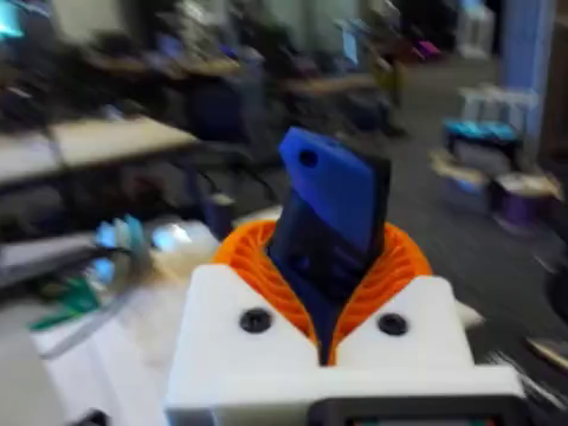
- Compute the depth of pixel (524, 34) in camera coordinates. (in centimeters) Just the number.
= 366
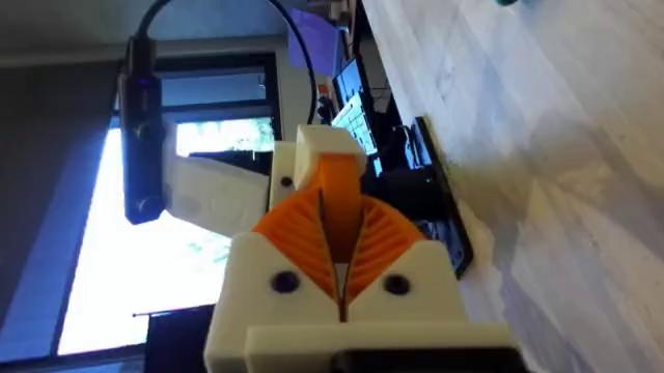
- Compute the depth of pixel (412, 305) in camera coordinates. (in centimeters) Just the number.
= 12
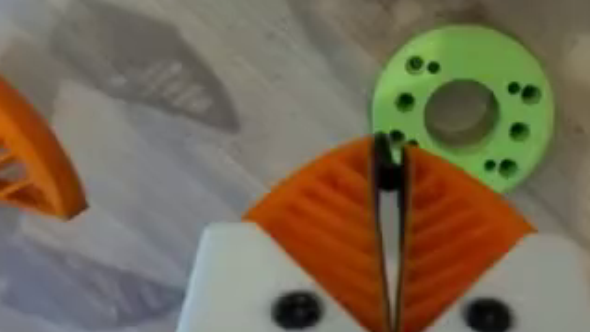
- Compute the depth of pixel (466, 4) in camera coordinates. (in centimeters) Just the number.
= 33
